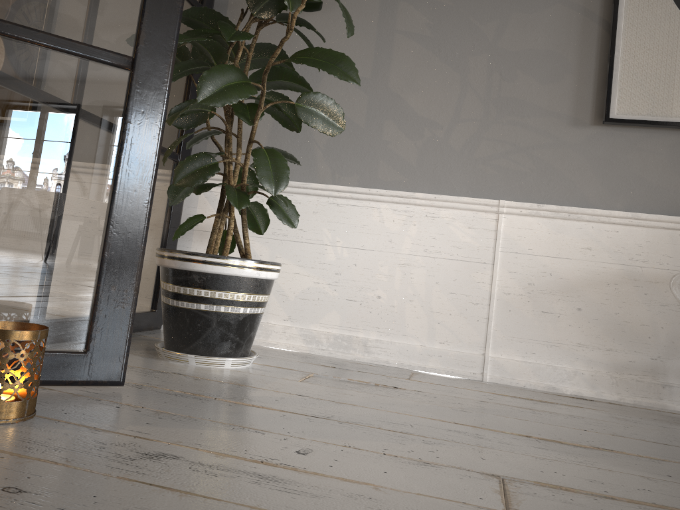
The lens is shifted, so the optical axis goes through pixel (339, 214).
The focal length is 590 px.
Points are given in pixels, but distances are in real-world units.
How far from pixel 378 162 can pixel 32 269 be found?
4.15 ft

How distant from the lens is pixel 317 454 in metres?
0.93

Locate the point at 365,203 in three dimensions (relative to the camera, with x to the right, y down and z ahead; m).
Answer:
(0.09, -0.04, 2.10)

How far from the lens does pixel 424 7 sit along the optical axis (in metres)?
2.14

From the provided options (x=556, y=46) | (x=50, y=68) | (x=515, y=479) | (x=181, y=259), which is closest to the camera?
(x=515, y=479)

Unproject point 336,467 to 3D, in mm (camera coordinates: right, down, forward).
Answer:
(-5, 379, 882)

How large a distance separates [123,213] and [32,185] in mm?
170

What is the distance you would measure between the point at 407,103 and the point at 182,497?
5.40 ft

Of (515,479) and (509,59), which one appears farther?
(509,59)

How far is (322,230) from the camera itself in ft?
6.94

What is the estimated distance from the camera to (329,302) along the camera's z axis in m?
2.08

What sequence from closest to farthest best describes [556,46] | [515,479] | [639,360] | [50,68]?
1. [515,479]
2. [50,68]
3. [639,360]
4. [556,46]

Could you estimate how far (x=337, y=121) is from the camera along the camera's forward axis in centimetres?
167

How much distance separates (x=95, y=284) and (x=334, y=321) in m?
1.04

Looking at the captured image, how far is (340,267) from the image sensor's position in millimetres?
2086

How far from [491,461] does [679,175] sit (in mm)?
1332

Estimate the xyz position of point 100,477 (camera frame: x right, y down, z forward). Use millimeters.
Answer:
(-299, 327, 733)

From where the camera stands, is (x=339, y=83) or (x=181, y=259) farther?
(x=339, y=83)

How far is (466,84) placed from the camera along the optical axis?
2.07 metres

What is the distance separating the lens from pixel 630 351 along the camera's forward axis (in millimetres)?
1856

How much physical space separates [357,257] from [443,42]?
83cm

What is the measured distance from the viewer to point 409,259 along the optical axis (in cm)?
204
